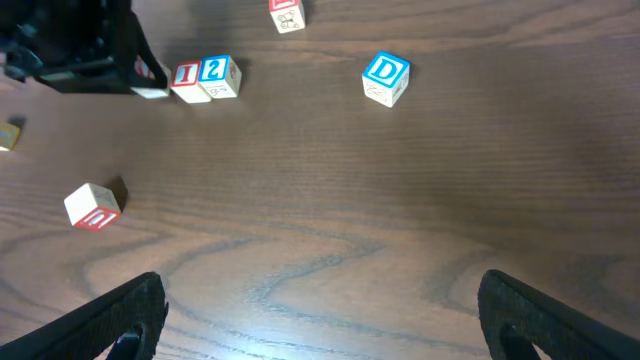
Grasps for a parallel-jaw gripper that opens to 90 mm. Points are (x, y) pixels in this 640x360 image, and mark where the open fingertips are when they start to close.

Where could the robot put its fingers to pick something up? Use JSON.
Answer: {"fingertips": [[178, 109], [246, 62]]}

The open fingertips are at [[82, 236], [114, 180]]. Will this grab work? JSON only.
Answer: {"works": true}

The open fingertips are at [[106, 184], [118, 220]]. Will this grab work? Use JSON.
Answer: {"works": true}

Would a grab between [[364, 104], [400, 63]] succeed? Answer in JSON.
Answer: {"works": true}

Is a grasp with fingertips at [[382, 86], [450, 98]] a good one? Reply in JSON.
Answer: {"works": false, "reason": "finger_hits_object"}

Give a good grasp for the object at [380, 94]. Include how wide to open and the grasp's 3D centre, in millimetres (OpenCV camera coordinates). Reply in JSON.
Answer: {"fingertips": [[360, 76], [406, 103]], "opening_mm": 52, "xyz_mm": [59, -80, 293]}

